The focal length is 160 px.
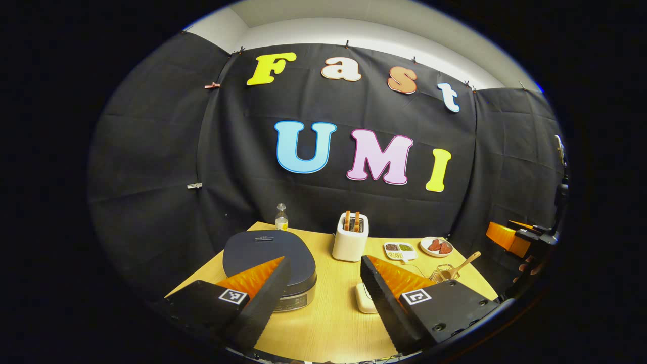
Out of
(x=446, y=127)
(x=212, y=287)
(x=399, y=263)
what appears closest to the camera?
(x=212, y=287)

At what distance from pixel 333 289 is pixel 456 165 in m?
1.048

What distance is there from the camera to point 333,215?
0.897 metres

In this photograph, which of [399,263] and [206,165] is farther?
[206,165]

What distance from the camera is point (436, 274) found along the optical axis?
40.2cm

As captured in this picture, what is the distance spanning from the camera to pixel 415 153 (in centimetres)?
80.5

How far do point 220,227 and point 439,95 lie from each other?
5.753ft

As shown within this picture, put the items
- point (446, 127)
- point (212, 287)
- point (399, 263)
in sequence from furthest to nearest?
point (446, 127), point (399, 263), point (212, 287)

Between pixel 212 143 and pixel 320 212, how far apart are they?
843 mm

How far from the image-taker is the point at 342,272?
1.775 ft

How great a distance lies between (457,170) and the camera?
790 mm

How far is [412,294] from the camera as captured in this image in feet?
0.211

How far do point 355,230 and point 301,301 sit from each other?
1.235ft

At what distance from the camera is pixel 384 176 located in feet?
2.786

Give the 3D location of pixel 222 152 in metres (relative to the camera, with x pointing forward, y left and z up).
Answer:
(0.849, 0.638, 0.229)

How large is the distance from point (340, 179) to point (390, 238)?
0.483 metres

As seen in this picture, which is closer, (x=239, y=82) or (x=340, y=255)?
(x=340, y=255)

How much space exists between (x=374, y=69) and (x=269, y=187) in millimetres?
1044

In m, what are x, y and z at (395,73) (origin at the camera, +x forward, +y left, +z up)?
(0.693, -0.434, 0.781)

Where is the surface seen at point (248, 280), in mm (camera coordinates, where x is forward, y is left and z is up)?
(94, 59, -84)

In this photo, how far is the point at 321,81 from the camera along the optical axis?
760 millimetres

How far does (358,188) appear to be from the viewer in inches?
34.23
